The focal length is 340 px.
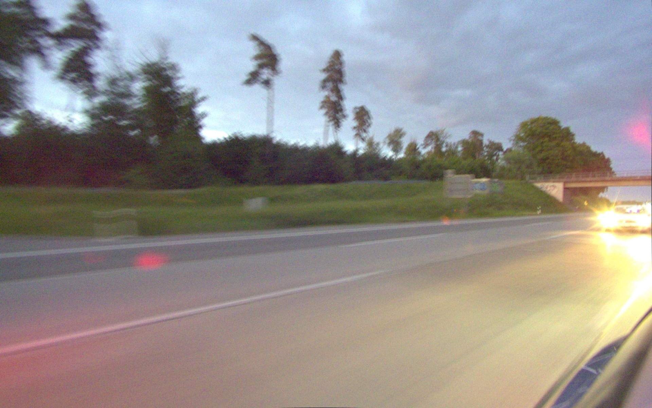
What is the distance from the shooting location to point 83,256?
9141 mm

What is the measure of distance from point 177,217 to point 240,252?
9.73 m

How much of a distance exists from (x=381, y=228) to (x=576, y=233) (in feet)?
30.7

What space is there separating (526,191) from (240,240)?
6626cm

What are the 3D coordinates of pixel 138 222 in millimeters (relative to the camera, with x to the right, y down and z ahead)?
(-9335, 1086, 17142)

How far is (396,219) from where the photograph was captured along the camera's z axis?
26143 mm

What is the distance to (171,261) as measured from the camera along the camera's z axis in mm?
8518

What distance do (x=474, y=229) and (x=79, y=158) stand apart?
4514cm

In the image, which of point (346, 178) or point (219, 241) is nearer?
point (219, 241)

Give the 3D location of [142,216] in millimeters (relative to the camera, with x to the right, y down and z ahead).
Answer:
(-9432, 817, 17718)

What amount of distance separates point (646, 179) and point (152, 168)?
81707 mm

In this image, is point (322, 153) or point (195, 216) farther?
point (322, 153)

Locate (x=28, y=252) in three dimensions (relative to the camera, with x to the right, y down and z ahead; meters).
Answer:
(-8.62, 1.46, 9.91)

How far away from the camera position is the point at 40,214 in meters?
15.6

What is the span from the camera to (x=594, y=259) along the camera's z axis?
8.85 meters

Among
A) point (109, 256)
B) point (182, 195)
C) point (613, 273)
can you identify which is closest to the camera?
point (613, 273)

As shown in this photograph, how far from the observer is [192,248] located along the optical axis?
1071 cm

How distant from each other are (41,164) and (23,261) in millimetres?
48007

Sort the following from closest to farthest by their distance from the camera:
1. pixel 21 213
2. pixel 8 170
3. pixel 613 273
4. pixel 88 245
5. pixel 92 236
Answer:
1. pixel 613 273
2. pixel 88 245
3. pixel 92 236
4. pixel 21 213
5. pixel 8 170

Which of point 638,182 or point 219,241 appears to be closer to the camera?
point 219,241

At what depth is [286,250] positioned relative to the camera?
34.3 feet

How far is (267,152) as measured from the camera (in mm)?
58059

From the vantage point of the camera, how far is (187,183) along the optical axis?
4592 centimetres
